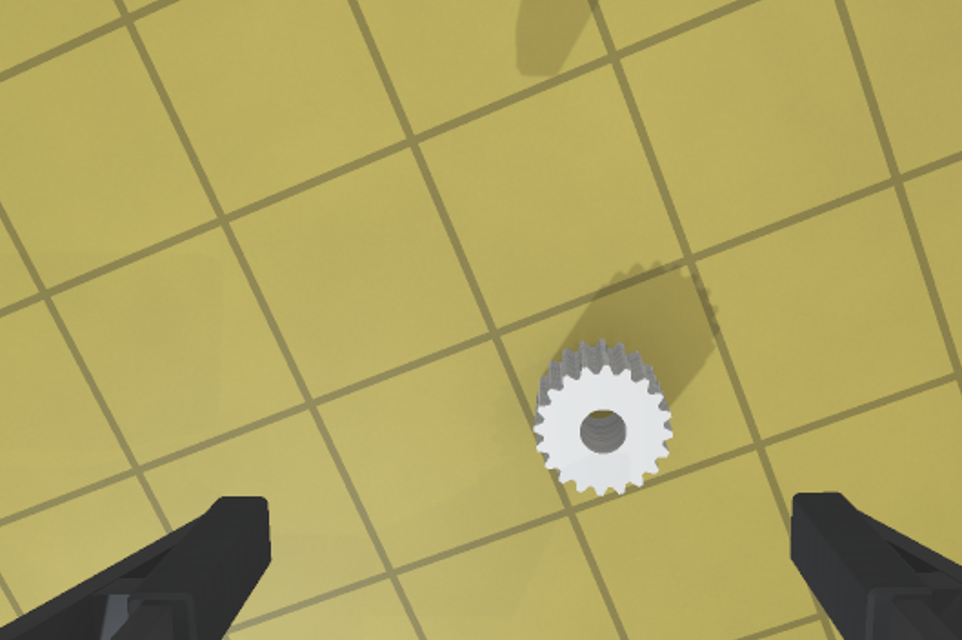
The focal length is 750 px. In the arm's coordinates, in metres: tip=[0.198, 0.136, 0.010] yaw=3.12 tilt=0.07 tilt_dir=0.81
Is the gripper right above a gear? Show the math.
Gear: at (606, 437)
Spot straight below the gripper: (542, 374)
Error right in the picture: about 0.013 m
Error up in the picture: about -0.010 m
Picture right, in the arm's axes = (cos(yaw), sin(yaw)) = (cos(3.12), sin(3.12)) = (-1.000, 0.022)
Picture up, in the arm's axes = (-sin(yaw), cos(yaw)) = (-0.022, -1.000)
Move = error right * picture right + error up * picture up = 0.013 * (-1.000, 0.022) + (-0.010) * (-0.022, -1.000) = (-0.013, 0.010) m
Target = tip + move = (0.198, 0.136) + (-0.013, 0.010) = (0.185, 0.146) m
Length of the move = sqrt((-0.013)^2 + 0.010^2) = 0.016 m
Lined up (within 0.02 m)? 0.016 < 0.02, so yes
